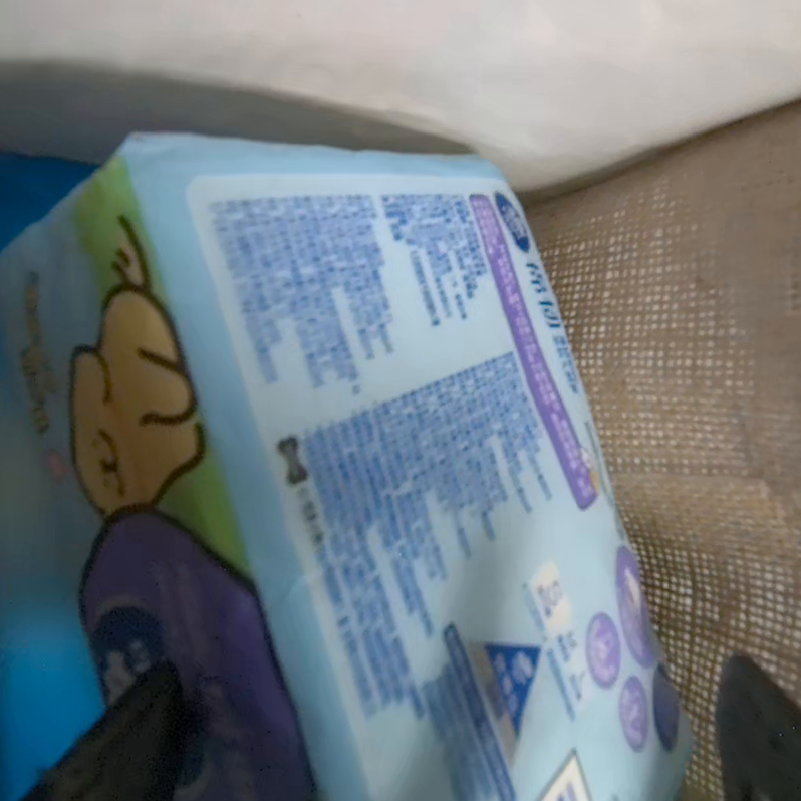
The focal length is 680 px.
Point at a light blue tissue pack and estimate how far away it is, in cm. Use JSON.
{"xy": [330, 518], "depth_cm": 8.9}
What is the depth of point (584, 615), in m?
0.122
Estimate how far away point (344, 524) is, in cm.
9.0
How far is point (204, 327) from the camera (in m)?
0.083
